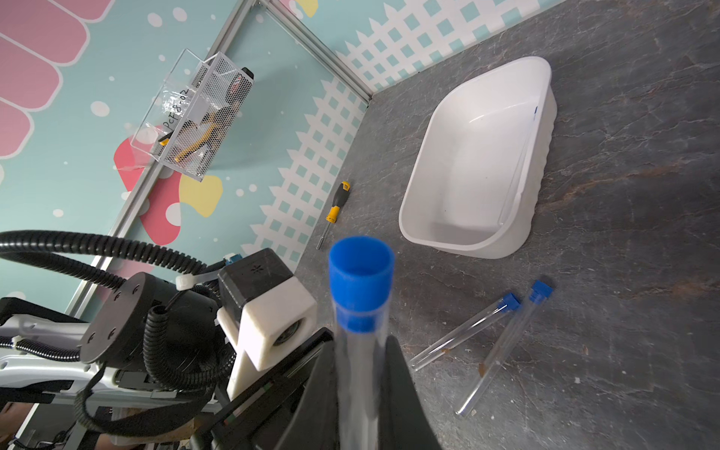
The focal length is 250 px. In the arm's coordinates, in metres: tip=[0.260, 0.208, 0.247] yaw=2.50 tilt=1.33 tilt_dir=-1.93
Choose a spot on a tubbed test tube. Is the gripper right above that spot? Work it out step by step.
Tubbed test tube: at (541, 291)
Spot straight below the gripper: (567, 419)
Offset right in the picture: about 0.029 m, after correcting for the viewing angle (in raw pixels, the point is left of the landing spot)
Offset up in the picture: about 0.094 m
Picture right, in the arm's axes = (cos(yaw), sin(yaw)) = (cos(2.50), sin(2.50)) = (-0.801, 0.598)
Picture up, in the arm's axes = (-sin(yaw), cos(yaw)) = (-0.598, -0.801)
Move = offset right * picture right + offset up * picture up = 0.029 * (-0.801, 0.598) + 0.094 * (-0.598, -0.801) = (-0.079, -0.058) m
Target = tip + move = (0.260, 0.208) + (-0.079, -0.058) = (0.181, 0.150) m
Length of the move = sqrt((-0.079)^2 + (-0.058)^2) = 0.098 m
Lined up (within 0.02 m)? 0.098 >= 0.02, so no
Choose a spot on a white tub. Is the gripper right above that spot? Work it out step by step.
White tub: at (473, 186)
Spot straight below the gripper: (567, 419)
Offset right in the picture: about 0.009 m, after correcting for the viewing angle (in raw pixels, the point is left of the landing spot)
Offset up in the picture: about 0.260 m
Picture right, in the arm's axes = (cos(yaw), sin(yaw)) = (cos(2.50), sin(2.50)) = (-0.801, 0.598)
Picture up, in the arm's axes = (-sin(yaw), cos(yaw)) = (-0.598, -0.801)
Move = offset right * picture right + offset up * picture up = 0.009 * (-0.801, 0.598) + 0.260 * (-0.598, -0.801) = (-0.163, -0.203) m
Target = tip + move = (0.260, 0.208) + (-0.163, -0.203) = (0.097, 0.005) m
Length of the move = sqrt((-0.163)^2 + (-0.203)^2) = 0.260 m
Lined up (within 0.02 m)? 0.260 >= 0.02, so no
